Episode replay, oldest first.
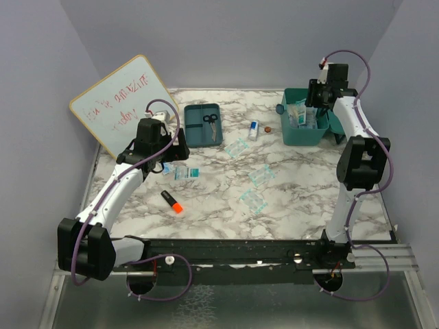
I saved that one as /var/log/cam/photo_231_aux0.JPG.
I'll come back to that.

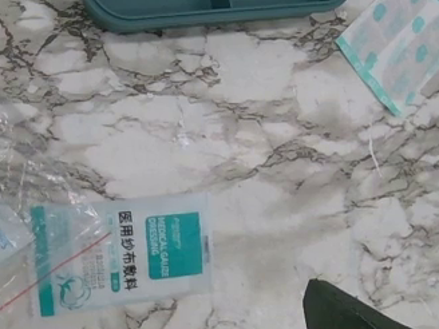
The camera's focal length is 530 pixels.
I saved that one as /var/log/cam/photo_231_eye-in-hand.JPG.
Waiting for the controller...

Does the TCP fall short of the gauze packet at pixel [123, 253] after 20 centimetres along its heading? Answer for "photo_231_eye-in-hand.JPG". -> no
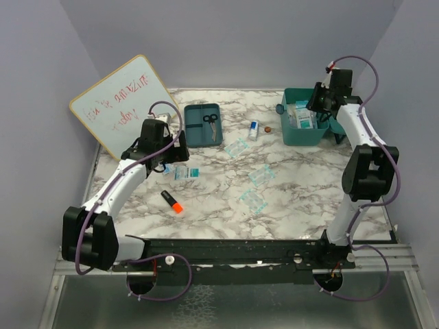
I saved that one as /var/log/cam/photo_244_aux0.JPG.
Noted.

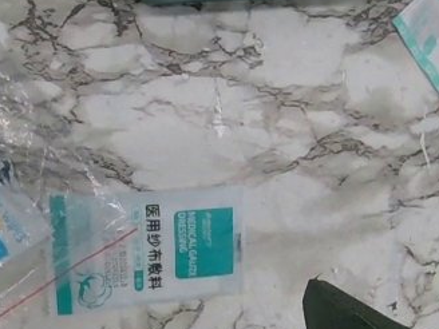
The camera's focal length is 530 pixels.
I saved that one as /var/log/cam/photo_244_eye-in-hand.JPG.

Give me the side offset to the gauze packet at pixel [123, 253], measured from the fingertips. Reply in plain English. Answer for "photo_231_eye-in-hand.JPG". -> Around 2 centimetres to the left.
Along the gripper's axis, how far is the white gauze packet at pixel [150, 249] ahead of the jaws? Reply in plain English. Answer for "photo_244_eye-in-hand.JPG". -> About 8 centimetres along the axis.
